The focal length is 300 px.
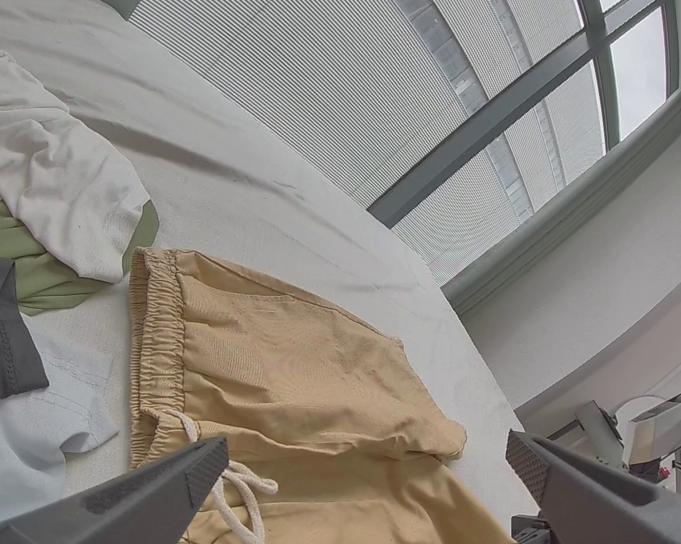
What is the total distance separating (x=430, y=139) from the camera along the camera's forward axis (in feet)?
4.477

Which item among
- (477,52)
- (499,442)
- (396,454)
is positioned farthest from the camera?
(477,52)

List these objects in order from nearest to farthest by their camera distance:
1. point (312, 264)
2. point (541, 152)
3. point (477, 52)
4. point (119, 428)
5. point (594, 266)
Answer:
point (119, 428), point (312, 264), point (477, 52), point (541, 152), point (594, 266)

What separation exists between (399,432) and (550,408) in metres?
2.380

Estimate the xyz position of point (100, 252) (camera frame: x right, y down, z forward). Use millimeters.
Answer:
(-190, -17, 202)

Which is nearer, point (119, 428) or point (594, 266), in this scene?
point (119, 428)

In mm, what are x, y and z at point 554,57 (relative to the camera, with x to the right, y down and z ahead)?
(1057, -1118, 1106)

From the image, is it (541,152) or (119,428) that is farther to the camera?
(541,152)

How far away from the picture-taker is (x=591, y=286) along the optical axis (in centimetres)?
156.8

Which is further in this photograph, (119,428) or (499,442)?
(499,442)

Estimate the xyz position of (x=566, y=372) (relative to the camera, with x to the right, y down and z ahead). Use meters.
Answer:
(1.422, 0.622, 1.510)

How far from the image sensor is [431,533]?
25.1 cm

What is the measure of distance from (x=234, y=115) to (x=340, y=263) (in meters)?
0.551

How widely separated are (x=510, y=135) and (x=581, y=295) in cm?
114.4

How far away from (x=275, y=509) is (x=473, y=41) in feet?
5.296

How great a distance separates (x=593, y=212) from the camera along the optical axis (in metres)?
1.650

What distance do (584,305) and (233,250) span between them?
2100mm

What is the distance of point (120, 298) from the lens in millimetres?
211

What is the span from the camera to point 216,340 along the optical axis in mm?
212

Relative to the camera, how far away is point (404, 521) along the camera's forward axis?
25.0 cm

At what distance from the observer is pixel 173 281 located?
0.222 m

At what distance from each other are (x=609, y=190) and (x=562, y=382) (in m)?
1.356

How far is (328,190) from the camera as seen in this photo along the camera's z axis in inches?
40.03
